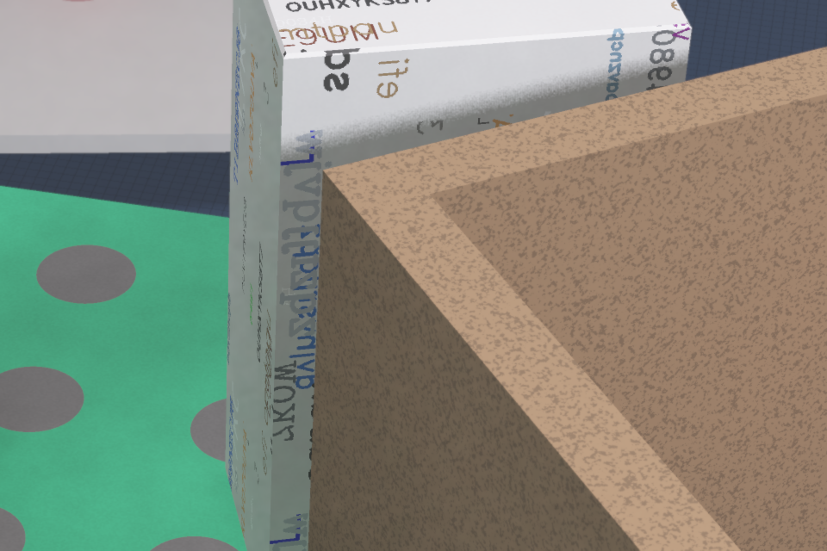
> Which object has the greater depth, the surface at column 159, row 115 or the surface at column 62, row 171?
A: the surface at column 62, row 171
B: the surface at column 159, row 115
A
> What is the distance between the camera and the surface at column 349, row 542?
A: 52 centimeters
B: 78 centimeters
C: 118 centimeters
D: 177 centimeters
A
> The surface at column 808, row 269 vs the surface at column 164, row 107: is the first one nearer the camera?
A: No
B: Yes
B
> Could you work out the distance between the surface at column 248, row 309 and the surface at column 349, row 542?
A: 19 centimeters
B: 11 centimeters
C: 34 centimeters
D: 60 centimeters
A
